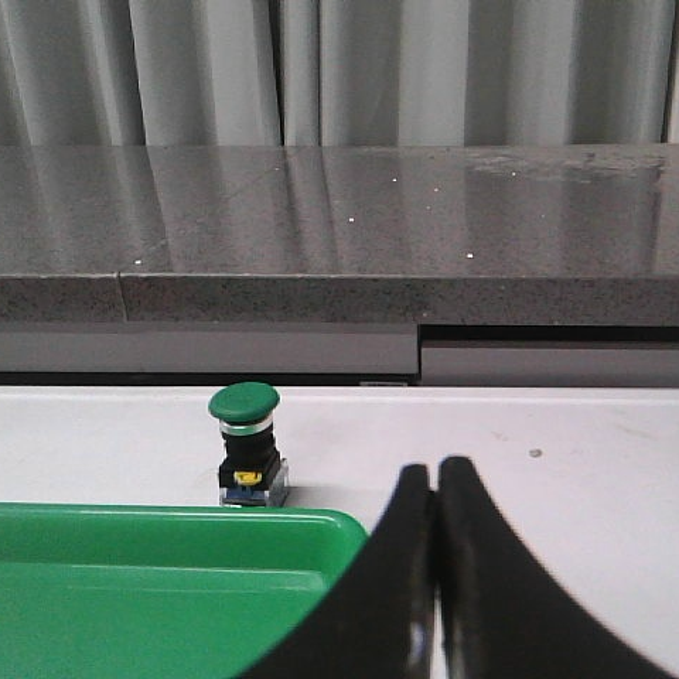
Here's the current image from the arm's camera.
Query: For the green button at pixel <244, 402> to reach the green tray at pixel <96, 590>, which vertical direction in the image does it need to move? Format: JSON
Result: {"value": "down"}
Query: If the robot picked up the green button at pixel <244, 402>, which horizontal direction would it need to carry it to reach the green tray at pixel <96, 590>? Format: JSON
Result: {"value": "left"}
